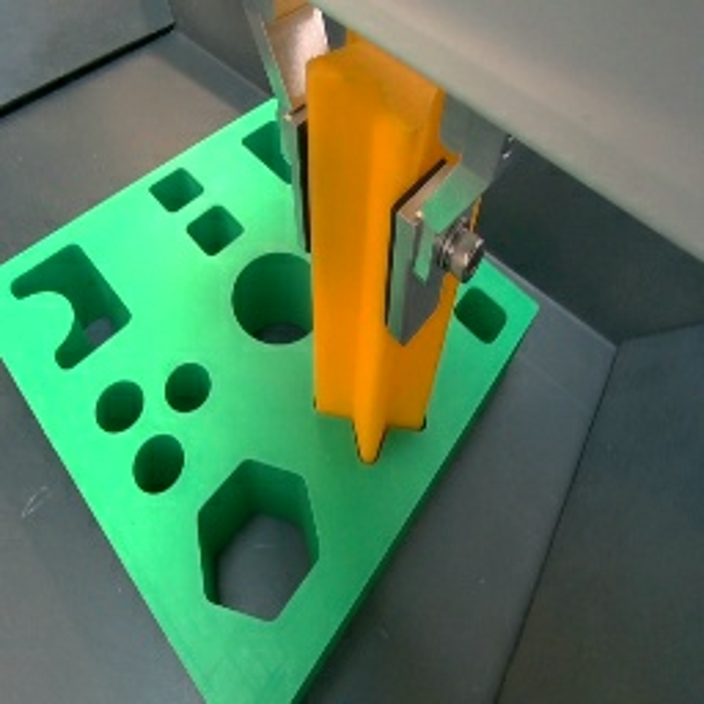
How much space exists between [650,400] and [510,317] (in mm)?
95

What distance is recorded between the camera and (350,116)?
0.377 ft

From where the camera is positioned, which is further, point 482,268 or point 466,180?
point 482,268

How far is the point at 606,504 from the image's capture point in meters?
0.227

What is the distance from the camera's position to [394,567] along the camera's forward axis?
22.6 cm

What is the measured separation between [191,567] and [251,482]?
0.044 metres

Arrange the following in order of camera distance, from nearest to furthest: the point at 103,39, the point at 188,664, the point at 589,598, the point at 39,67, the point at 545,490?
1. the point at 188,664
2. the point at 589,598
3. the point at 545,490
4. the point at 39,67
5. the point at 103,39

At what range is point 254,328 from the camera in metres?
0.280

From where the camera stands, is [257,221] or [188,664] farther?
[257,221]

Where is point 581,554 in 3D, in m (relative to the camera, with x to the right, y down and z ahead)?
(0.121, 0.078, 0.217)

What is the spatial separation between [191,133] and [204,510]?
0.287 metres

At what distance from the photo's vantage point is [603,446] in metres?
0.254

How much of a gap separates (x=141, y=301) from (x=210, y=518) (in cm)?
9.7

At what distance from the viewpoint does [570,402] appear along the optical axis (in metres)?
0.285

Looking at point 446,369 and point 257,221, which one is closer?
point 446,369

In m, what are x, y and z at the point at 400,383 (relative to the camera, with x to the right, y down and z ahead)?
(0.023, 0.010, 0.178)

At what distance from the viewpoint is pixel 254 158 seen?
0.292m

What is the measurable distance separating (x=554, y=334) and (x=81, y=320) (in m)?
0.322

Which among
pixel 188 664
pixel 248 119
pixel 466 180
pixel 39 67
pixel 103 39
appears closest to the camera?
pixel 466 180

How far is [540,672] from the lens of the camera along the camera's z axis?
0.630 feet

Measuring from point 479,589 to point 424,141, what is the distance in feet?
0.605

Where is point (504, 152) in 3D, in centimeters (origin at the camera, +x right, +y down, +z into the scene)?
(3.7, -3.5, 9.9)

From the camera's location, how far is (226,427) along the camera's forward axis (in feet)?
0.656
